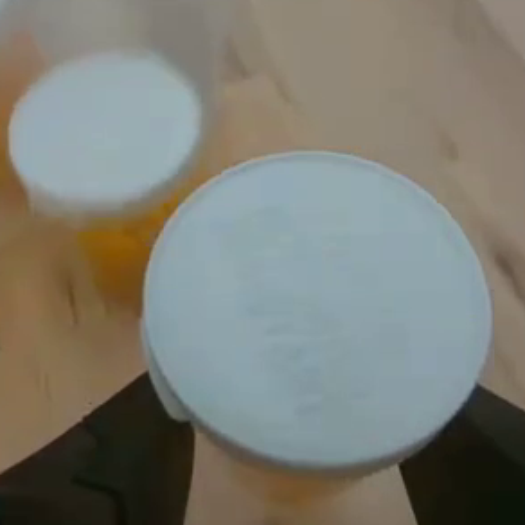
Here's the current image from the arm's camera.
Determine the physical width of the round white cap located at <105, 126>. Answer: Approximately 1.7 inches
